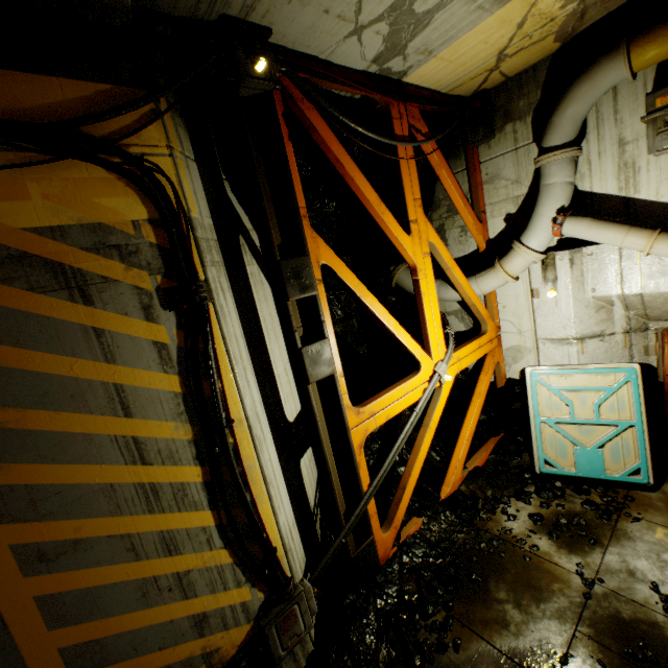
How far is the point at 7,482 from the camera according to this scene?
2.42 m

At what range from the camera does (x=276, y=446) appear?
420 cm

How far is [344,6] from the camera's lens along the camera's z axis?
3.44 metres

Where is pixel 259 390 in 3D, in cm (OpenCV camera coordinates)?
(-90, 68, 401)

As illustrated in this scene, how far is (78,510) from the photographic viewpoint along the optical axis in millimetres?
2680

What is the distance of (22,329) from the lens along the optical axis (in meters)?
2.46

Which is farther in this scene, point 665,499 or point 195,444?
point 665,499

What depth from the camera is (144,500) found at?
117 inches

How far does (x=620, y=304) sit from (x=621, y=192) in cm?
177

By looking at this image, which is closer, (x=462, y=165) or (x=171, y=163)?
(x=171, y=163)

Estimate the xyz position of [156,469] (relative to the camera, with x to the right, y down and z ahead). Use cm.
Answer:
(-161, 123, 303)

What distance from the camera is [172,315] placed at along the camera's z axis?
3.11 metres

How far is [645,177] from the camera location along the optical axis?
5.01 m

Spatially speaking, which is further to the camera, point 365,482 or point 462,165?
point 462,165

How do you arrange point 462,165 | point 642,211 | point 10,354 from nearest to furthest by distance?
1. point 10,354
2. point 642,211
3. point 462,165

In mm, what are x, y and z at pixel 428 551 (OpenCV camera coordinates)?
(1465, 3375, 5180)

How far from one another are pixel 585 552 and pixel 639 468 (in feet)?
6.06

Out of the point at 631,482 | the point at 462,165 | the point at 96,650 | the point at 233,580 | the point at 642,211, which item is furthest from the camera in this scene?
the point at 462,165

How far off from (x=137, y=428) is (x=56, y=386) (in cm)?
69

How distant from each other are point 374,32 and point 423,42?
817 mm

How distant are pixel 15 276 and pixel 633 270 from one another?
296 inches

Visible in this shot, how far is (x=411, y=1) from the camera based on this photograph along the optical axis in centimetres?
357

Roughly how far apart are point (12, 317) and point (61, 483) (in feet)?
4.32
